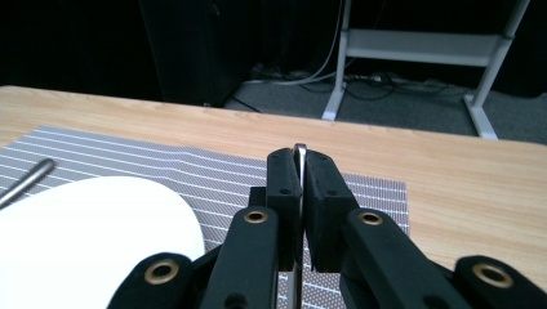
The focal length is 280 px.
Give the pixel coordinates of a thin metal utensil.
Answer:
[299,151]

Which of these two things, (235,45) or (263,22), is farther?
(263,22)

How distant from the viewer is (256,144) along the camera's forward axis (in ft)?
1.015

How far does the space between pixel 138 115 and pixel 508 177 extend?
42.0cm

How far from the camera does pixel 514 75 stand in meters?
1.541

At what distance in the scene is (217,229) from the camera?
221 mm

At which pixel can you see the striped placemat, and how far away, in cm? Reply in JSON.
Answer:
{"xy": [213, 170], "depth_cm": 27.9}

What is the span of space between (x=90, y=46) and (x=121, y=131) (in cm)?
121.2

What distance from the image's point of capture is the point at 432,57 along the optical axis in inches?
55.50

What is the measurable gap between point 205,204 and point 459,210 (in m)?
0.211

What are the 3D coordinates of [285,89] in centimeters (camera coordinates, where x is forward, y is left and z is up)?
(179.5, -8.2, 41.5)

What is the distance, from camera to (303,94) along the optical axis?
171.7 cm

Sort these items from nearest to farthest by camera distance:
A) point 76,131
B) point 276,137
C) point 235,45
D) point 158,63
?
1. point 276,137
2. point 76,131
3. point 158,63
4. point 235,45

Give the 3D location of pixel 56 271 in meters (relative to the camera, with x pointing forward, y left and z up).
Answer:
(0.198, 0.154, -0.083)

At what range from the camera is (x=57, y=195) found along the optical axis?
24.1 centimetres

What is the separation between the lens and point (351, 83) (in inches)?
70.64

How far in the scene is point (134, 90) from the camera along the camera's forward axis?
4.687 feet

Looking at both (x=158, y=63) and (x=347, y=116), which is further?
(x=347, y=116)

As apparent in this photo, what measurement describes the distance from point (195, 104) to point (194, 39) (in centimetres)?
34.8
